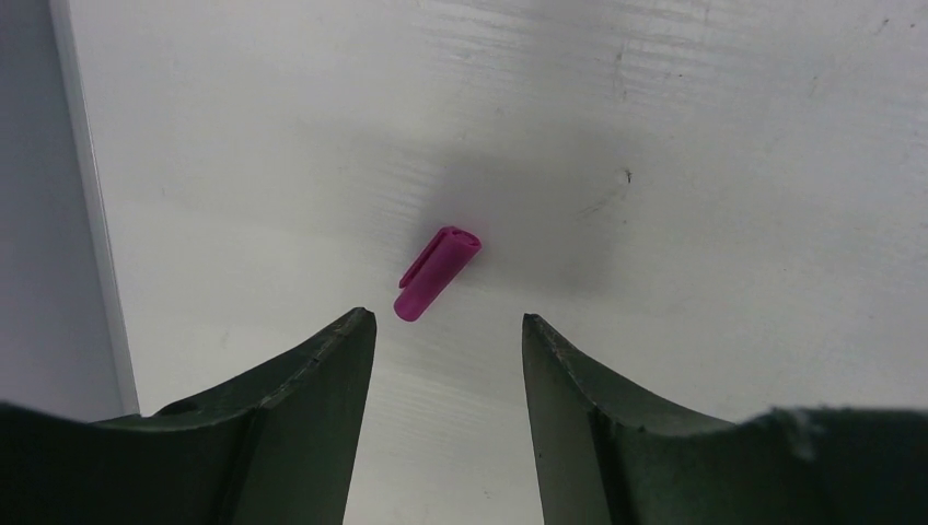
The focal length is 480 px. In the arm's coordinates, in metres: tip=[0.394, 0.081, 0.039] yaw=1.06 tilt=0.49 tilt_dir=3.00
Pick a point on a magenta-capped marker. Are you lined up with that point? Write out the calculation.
Magenta-capped marker: at (452, 248)
Spot straight below the gripper: (464, 279)
Error right in the picture ≈ -0.003 m
Error up in the picture ≈ 0.016 m
Picture right, in the arm's axes = (cos(yaw), sin(yaw)) = (cos(1.06), sin(1.06)) = (0.489, 0.872)
Picture up, in the arm's axes = (-sin(yaw), cos(yaw)) = (-0.872, 0.489)
Move = error right · picture right + error up · picture up = -0.003 · (0.489, 0.872) + 0.016 · (-0.872, 0.489) = (-0.015, 0.005) m
Goal = tip + move = (0.394, 0.081) + (-0.015, 0.005) = (0.379, 0.086) m
Length of the move = √((-0.015)² + 0.005²) = 0.016 m
Lined up (within 0.02 m)? 0.016 < 0.02, so yes
